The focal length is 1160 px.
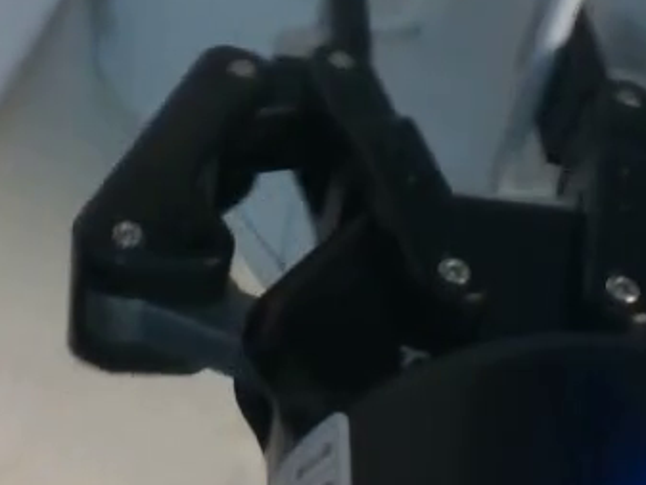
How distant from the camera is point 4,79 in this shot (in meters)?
0.499

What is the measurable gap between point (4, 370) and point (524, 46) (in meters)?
0.445

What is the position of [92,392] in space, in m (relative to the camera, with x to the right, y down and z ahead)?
(-0.138, 0.090, 0.702)

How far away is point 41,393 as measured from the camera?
2.222 feet

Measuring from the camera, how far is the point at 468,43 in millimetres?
303

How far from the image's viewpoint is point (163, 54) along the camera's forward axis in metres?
0.479

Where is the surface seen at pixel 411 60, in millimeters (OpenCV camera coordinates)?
(25, -51, 327)

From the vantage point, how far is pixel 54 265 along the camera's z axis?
61.7 centimetres

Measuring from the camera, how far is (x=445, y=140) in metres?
0.323

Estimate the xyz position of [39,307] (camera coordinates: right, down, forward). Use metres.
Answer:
(-0.154, 0.035, 0.631)

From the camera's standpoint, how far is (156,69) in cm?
49.0

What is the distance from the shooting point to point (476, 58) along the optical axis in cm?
30.3

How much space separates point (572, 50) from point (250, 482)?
67.7cm

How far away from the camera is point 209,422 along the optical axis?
2.582 feet
